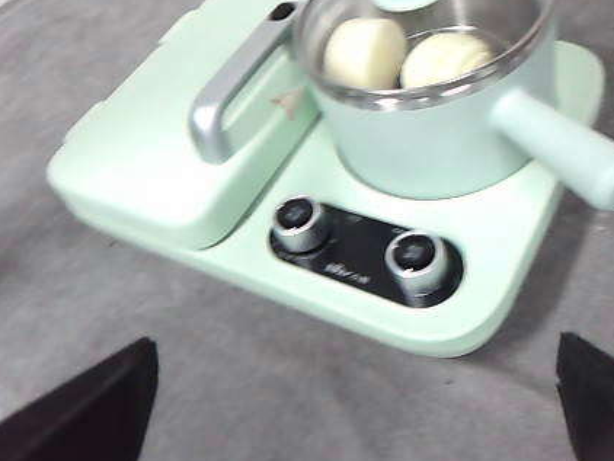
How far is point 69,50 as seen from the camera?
0.784 m

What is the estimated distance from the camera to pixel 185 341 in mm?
472

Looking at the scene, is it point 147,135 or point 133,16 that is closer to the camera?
point 147,135

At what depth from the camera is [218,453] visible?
0.413 metres

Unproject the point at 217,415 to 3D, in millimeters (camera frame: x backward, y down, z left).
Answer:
(-428, 117, 56)

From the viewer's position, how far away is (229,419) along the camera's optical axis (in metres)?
0.424

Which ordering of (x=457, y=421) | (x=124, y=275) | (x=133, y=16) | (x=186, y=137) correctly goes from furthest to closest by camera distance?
1. (x=133, y=16)
2. (x=124, y=275)
3. (x=186, y=137)
4. (x=457, y=421)

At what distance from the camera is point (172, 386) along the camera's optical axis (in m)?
0.452

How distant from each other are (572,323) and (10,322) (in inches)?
16.48

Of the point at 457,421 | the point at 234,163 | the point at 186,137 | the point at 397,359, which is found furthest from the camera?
the point at 186,137

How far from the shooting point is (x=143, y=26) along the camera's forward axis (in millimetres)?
762

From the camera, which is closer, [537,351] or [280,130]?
[537,351]

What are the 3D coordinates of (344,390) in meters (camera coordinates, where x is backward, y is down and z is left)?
(-0.409, 0.098, -0.023)

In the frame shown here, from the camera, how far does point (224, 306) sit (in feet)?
1.572

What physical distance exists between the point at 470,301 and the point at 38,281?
0.368m

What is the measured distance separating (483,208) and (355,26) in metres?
0.144

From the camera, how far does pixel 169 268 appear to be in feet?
1.701

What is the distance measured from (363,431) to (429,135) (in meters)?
0.177

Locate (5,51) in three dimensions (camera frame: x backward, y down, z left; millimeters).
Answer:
(-829, -220, 368)

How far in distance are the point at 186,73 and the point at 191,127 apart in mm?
104

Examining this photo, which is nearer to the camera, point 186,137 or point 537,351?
point 537,351

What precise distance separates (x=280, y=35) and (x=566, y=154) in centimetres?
22.2

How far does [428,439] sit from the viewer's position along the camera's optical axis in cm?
37.4
